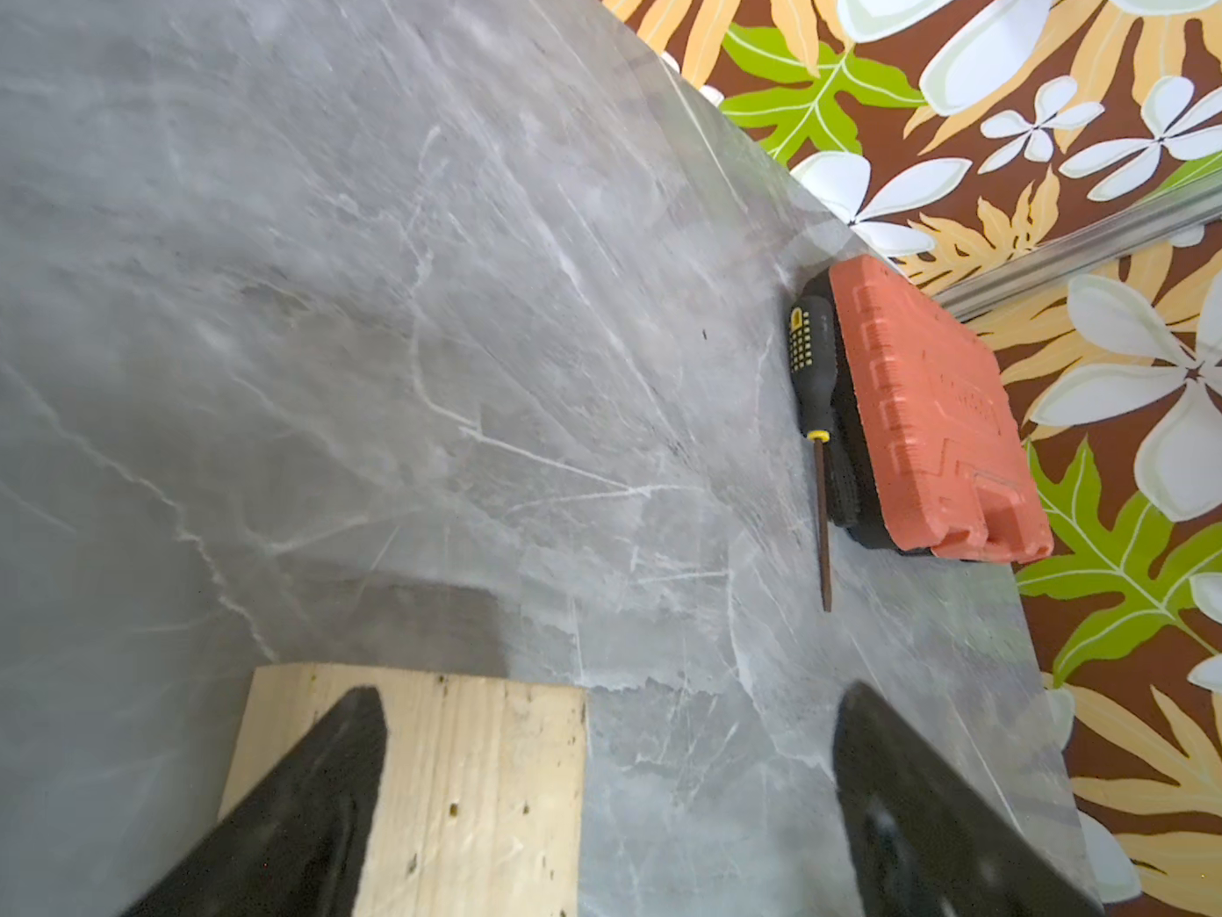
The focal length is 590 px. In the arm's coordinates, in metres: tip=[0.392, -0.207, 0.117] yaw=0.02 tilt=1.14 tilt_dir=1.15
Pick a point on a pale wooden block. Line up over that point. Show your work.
Pale wooden block: at (472, 853)
Where the gripper would land: (419, 726)
Error right in the picture ≈ 0.018 m
Error up in the picture ≈ -0.024 m
Picture right, in the arm's axes = (cos(yaw), sin(yaw)) = (cos(0.02), sin(0.02)) = (1.000, 0.020)
Picture up, in the arm's axes = (-sin(yaw), cos(yaw)) = (-0.020, 1.000)
Move = error right × picture right + error up × picture up = 0.018 × (1.000, 0.020) + (-0.024) × (-0.020, 1.000) = (0.018, -0.024) m
New position = tip + move = (0.392, -0.207) + (0.018, -0.024) = (0.410, -0.231) m
Length of the move = √(0.018² + (-0.024)²) = 0.030 m
Lined up to begin with (within 0.02 m)? 0.030 ≥ 0.02, so no
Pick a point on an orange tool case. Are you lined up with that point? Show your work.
Orange tool case: at (935, 487)
Where the gripper would land: (419, 726)
Error right in the picture ≈ 0.308 m
Error up in the picture ≈ 0.121 m
Picture right, in the arm's axes = (cos(yaw), sin(yaw)) = (cos(0.02), sin(0.02)) = (1.000, 0.020)
Picture up, in the arm's axes = (-sin(yaw), cos(yaw)) = (-0.020, 1.000)
Move = error right × picture right + error up × picture up = 0.308 × (1.000, 0.020) + 0.121 × (-0.020, 1.000) = (0.306, 0.127) m
New position = tip + move = (0.392, -0.207) + (0.306, 0.127) = (0.698, -0.080) m
Length of the move = √(0.306² + 0.127²) = 0.331 m
Lined up (within 0.02 m)? 0.331 ≥ 0.02, so no
